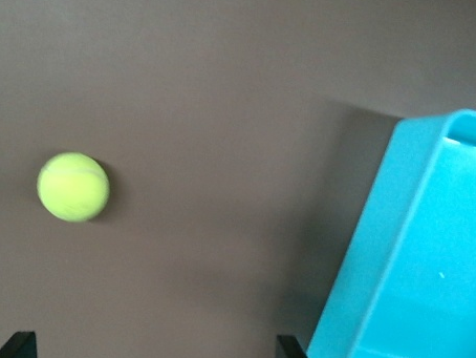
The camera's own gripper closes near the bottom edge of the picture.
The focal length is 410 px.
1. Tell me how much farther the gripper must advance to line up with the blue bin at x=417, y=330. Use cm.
about 29.9 centimeters
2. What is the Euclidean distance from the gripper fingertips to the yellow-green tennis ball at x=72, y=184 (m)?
about 0.265 meters
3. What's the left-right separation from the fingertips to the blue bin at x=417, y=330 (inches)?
right: 11.4 inches
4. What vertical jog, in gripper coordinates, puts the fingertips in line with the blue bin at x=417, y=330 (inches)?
down: 5.4 inches
